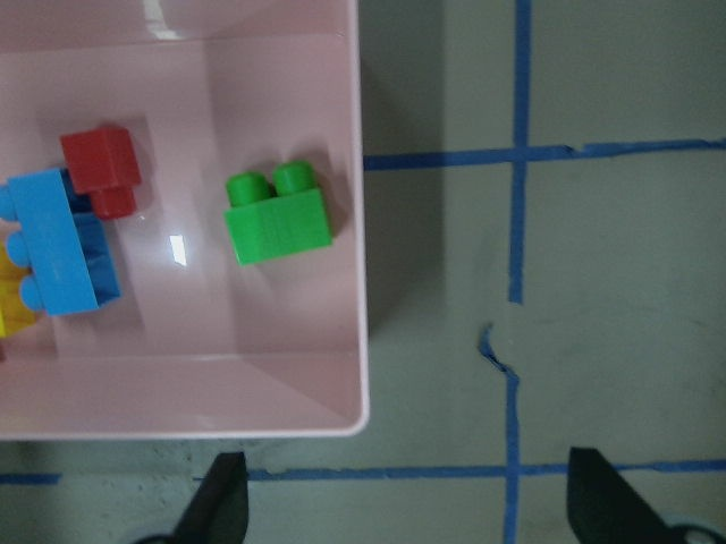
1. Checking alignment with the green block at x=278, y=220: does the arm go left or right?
left
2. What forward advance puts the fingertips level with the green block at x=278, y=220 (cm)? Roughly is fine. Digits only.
18
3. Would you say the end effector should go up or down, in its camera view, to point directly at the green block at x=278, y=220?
up
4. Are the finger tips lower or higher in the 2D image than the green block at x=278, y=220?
lower
